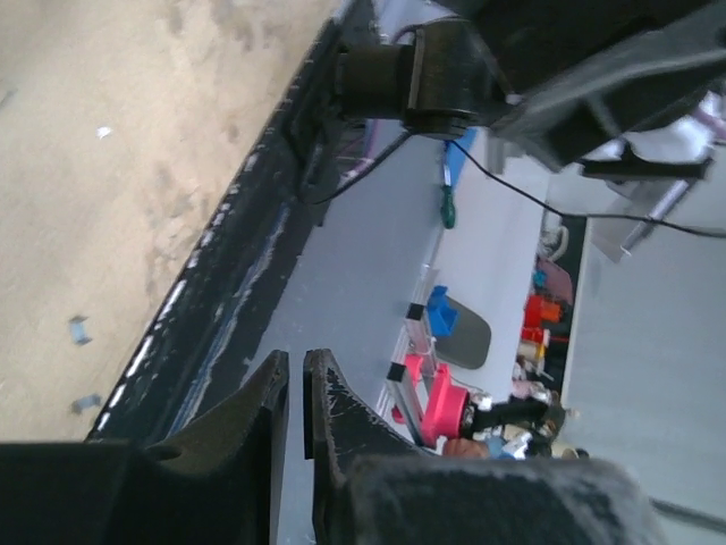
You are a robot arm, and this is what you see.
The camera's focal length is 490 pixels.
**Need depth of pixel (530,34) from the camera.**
The camera sees pixel (530,34) at a depth of 19.3 cm.

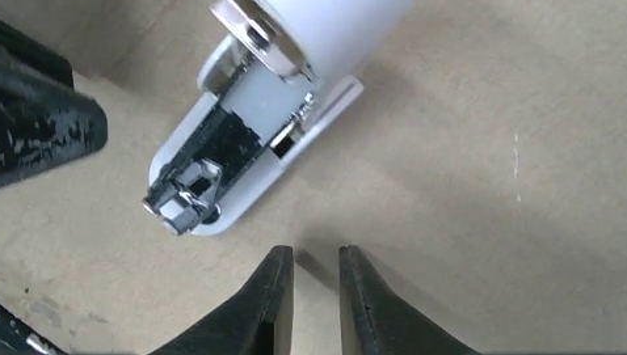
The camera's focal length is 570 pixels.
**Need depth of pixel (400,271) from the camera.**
The camera sees pixel (400,271) at a depth of 15.0 cm.

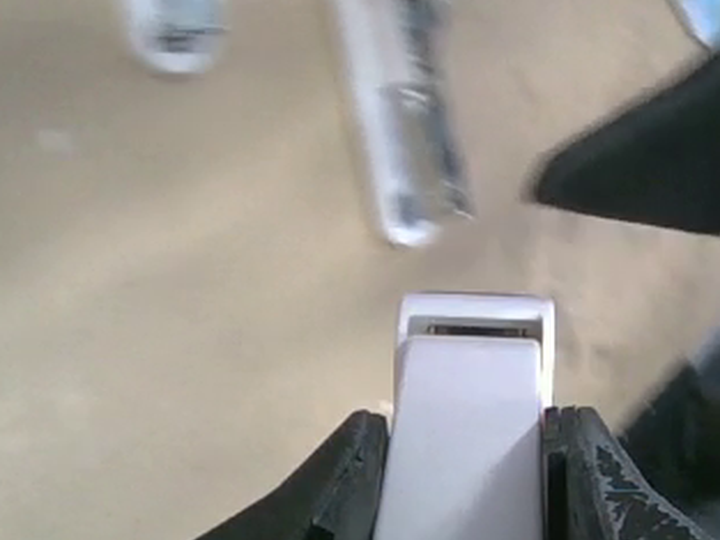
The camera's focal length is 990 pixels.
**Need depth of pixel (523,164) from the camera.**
The camera sees pixel (523,164) at a depth of 46.6 cm.

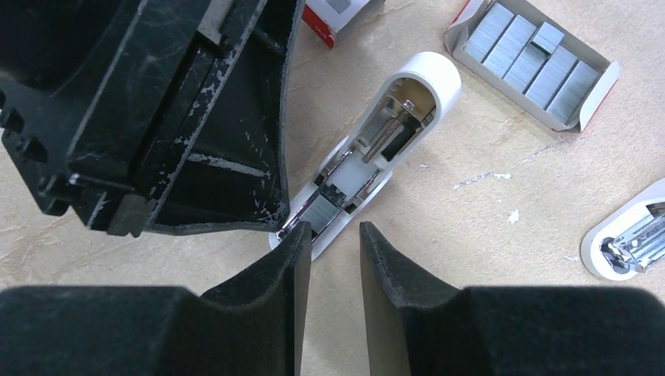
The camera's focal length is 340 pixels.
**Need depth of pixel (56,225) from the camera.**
The camera sees pixel (56,225) at a depth of 16.7 cm.

